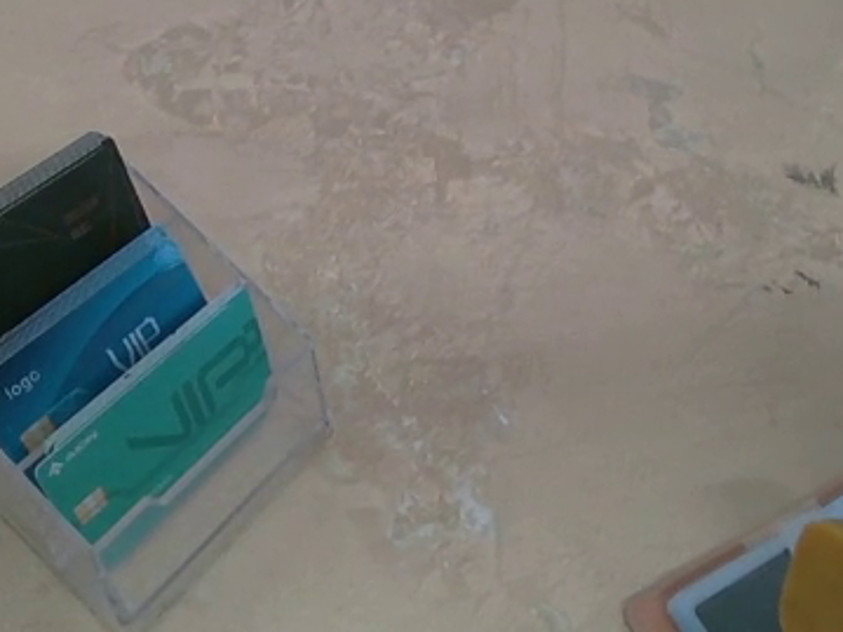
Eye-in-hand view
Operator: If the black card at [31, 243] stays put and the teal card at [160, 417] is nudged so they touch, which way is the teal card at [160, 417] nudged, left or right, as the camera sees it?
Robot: Left
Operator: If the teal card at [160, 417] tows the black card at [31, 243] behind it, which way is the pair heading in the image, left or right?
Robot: Right
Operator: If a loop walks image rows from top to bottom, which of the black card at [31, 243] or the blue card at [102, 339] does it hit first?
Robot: The black card
